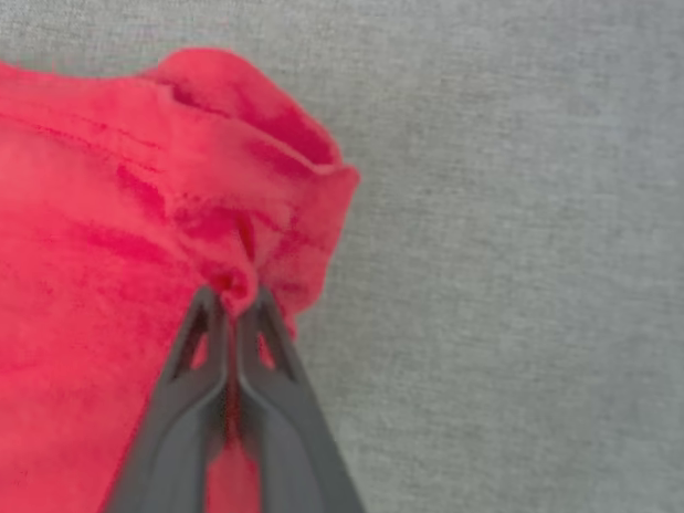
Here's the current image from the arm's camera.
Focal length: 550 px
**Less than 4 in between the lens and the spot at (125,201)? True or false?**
false

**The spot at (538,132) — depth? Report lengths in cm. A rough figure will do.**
20 cm

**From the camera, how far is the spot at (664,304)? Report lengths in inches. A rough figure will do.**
8 in

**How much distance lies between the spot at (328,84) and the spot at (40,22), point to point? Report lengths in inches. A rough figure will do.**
4 in

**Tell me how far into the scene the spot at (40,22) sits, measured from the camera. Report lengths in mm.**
178 mm

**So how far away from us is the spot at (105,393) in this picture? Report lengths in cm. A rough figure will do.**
16 cm

